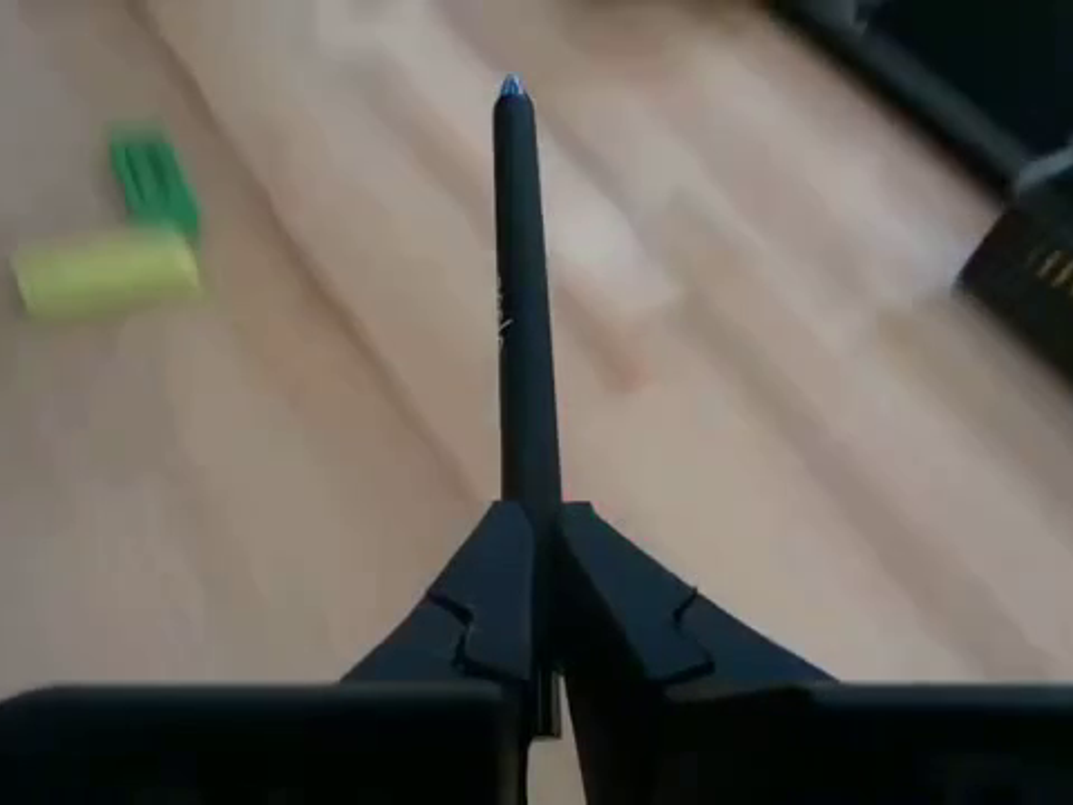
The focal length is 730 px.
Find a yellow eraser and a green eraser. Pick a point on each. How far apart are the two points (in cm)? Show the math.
Yellow eraser: at (108, 271), depth ≈ 21.6 cm
Green eraser: at (162, 204), depth ≈ 23.7 cm
Gap in the image plane ≈ 2.7 cm
Depth gap = 23.7 - 21.6 = 2.1 cm
Straight-line distance = √(gap in the image plane² + depth gap²) = √(2.7² + 2.1²) = 3.4 cm
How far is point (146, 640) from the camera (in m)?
0.17
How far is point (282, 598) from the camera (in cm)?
18.2
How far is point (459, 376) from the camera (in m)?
0.24
